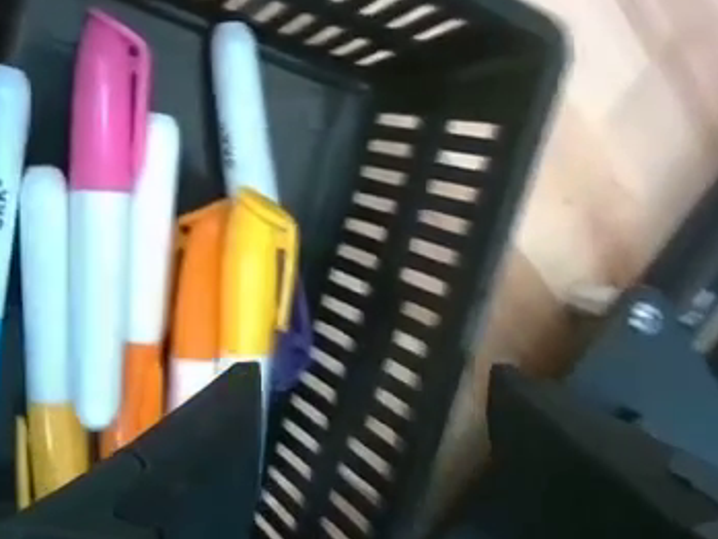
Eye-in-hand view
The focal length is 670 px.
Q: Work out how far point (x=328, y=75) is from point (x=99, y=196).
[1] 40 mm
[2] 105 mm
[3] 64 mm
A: 3
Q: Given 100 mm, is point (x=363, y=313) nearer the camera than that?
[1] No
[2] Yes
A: 1
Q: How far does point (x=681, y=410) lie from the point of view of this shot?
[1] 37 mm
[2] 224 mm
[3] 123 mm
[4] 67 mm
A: 2
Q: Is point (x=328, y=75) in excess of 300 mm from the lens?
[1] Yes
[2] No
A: 2
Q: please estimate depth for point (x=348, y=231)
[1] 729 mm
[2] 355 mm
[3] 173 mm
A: 3
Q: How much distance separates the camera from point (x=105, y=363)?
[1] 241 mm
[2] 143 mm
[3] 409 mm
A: 2
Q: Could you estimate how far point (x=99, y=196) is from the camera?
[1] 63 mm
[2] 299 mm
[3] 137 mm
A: 3
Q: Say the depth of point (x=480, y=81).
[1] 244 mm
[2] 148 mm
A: 2
